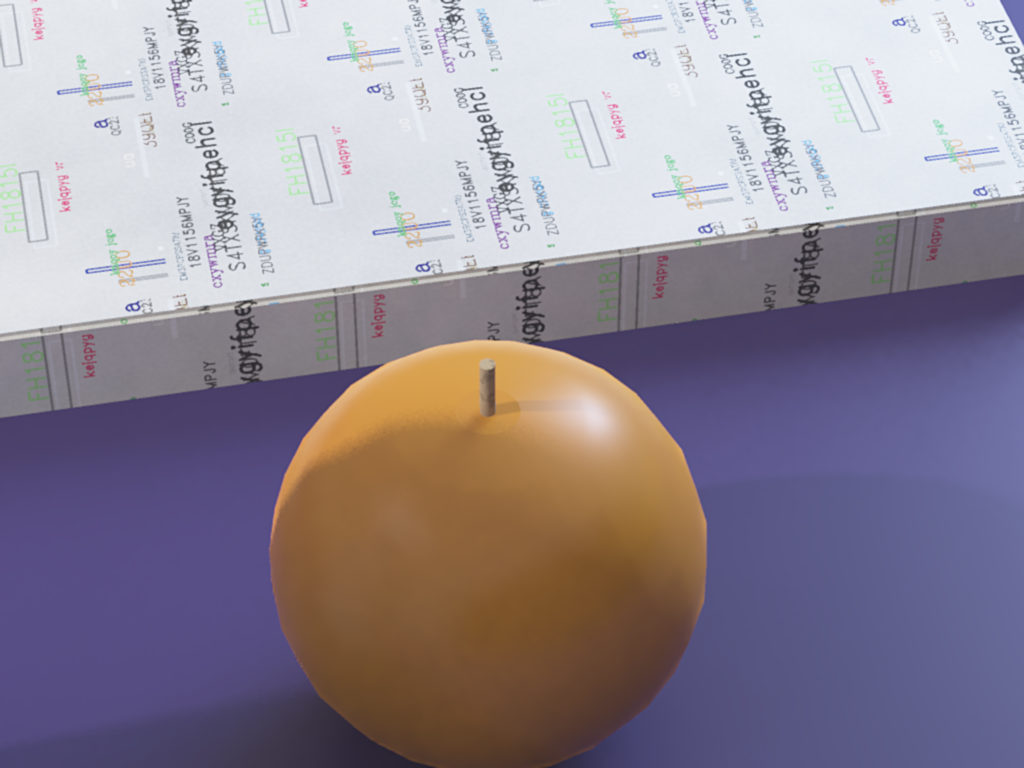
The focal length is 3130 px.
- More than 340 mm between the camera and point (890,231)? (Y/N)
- Y.
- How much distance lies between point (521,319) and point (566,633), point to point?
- 122 mm
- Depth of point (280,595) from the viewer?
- About 498 mm from the camera.
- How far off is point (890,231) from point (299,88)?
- Roughly 120 mm in a straight line.
